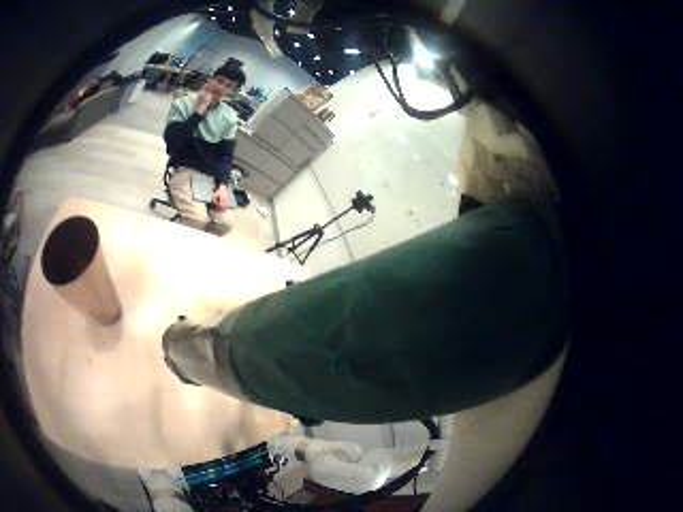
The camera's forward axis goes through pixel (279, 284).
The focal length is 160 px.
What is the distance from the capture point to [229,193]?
0.922m

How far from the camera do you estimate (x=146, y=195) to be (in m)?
1.050

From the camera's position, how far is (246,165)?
5.659ft

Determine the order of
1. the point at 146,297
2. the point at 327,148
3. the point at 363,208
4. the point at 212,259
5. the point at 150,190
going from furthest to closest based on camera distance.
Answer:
the point at 327,148 → the point at 150,190 → the point at 363,208 → the point at 212,259 → the point at 146,297

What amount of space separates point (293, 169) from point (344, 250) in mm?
1457

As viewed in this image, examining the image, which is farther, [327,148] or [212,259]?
[327,148]

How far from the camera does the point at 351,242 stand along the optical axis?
126.3 centimetres

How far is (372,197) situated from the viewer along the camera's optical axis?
29.63 inches

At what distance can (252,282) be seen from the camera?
0.648 meters

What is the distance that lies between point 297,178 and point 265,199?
1.950ft

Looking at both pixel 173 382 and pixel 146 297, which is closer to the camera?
pixel 173 382

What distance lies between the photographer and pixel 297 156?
1.714 m

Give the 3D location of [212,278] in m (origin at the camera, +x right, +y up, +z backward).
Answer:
(-0.240, 0.019, -0.525)

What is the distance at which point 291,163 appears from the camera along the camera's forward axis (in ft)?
5.900

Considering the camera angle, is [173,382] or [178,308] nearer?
[173,382]

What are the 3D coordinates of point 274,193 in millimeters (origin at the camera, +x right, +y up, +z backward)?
(-115, 1385, -2222)

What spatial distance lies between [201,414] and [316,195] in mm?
1986

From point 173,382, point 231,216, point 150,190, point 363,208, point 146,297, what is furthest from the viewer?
point 150,190

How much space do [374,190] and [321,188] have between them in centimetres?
65.0

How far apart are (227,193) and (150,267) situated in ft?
2.424

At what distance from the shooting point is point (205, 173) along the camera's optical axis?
84.5 centimetres

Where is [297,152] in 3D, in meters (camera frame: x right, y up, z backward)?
(0.202, 1.673, -1.657)

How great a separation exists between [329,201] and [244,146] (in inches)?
47.87
